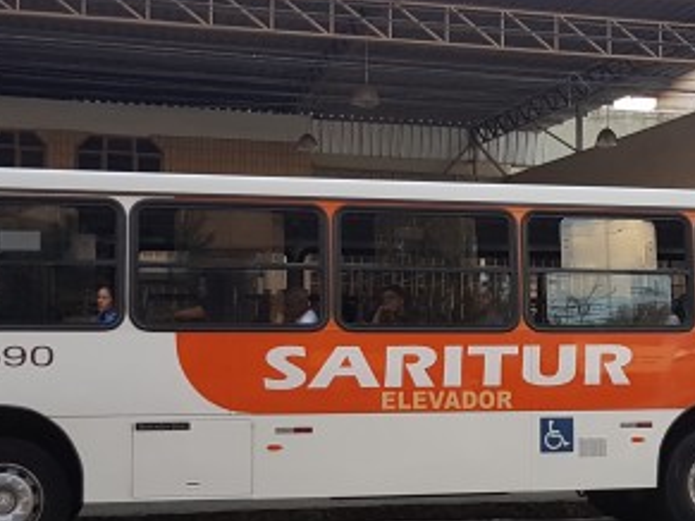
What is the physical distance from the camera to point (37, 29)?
20.9 m

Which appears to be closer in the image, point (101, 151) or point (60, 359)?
point (60, 359)

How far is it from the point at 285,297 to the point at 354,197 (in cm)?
103

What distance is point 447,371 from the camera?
9915mm

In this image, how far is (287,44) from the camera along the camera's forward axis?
859 inches

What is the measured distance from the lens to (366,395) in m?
9.79

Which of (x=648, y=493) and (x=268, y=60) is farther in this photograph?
(x=268, y=60)

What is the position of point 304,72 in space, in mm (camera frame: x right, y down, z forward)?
(-832, -3675, 23652)

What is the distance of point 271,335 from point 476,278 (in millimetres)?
1824

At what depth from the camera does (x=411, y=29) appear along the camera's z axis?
67.9 feet

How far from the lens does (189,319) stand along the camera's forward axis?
963 centimetres

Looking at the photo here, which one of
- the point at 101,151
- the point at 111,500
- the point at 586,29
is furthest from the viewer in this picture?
the point at 101,151

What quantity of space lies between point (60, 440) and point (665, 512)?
5262 mm

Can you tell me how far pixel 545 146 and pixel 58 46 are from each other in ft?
46.0

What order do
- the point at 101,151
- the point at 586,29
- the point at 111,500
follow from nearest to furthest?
the point at 111,500, the point at 586,29, the point at 101,151

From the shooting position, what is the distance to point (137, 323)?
31.3 feet

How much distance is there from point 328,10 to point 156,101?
26.2ft

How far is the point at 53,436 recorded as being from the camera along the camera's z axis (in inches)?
374

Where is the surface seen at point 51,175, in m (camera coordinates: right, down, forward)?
(-2.32, -0.66, 9.53)

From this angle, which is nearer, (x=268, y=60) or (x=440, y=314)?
(x=440, y=314)

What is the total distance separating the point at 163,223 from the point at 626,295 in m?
4.02

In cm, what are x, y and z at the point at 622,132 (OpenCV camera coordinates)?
(711, -330, 3068)

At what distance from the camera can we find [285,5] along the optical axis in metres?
19.0
